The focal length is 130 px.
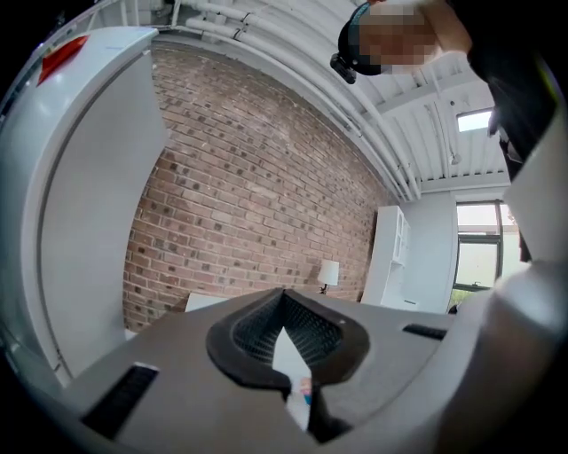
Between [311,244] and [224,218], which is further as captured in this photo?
[311,244]

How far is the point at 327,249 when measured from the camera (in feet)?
3.782

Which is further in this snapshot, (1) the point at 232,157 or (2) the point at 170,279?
(1) the point at 232,157

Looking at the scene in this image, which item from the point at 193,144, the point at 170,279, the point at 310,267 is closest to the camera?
the point at 170,279

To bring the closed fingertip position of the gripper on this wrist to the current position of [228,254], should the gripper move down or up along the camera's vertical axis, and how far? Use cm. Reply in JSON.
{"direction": "down", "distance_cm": 11.6}

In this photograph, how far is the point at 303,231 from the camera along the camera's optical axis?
100.9 cm

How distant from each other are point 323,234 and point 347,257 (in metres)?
0.463

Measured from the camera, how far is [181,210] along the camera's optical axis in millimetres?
606

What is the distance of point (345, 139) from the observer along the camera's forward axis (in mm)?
1345

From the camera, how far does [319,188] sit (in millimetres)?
1097

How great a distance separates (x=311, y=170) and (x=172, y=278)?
122.2cm

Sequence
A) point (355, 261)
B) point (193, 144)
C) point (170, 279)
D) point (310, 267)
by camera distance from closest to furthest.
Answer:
point (170, 279) < point (193, 144) < point (310, 267) < point (355, 261)

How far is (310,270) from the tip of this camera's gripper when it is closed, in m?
1.011

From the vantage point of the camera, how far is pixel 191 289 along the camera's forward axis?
618 millimetres

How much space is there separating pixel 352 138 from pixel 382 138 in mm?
636

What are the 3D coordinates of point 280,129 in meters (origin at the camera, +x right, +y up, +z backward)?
(-0.030, 0.747, -0.906)

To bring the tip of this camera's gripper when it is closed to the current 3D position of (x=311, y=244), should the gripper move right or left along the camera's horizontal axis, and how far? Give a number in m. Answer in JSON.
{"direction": "right", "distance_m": 0.203}

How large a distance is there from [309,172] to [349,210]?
620 mm

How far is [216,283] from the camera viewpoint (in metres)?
0.695

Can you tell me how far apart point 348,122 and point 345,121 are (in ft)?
0.482

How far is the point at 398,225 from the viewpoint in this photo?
1.402m

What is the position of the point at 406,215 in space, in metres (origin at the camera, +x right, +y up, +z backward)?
(2.530, 0.208, -2.199)

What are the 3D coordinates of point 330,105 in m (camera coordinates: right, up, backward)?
(0.444, 1.157, -1.002)

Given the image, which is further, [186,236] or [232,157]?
[232,157]

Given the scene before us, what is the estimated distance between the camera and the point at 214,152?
0.681 m

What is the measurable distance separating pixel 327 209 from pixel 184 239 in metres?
1.087

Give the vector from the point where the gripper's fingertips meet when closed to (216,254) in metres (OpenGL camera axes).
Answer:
(-0.396, -0.111, -0.589)
